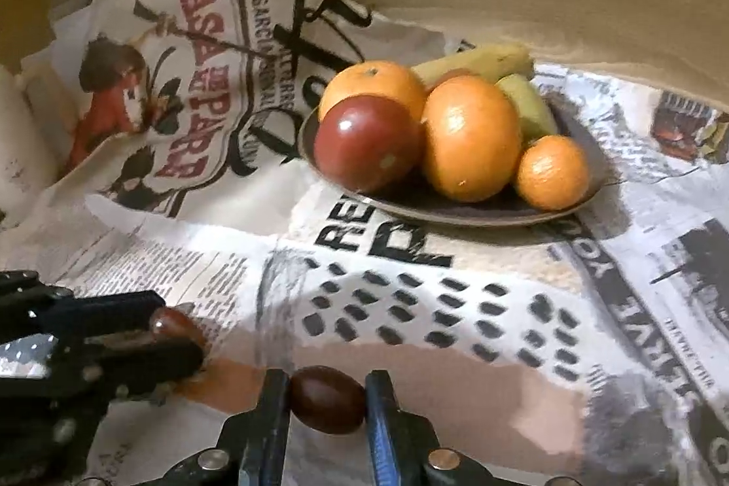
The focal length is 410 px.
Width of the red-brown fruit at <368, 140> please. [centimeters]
4.6 centimeters.
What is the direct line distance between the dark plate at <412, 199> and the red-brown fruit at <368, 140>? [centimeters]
3.7 centimeters.
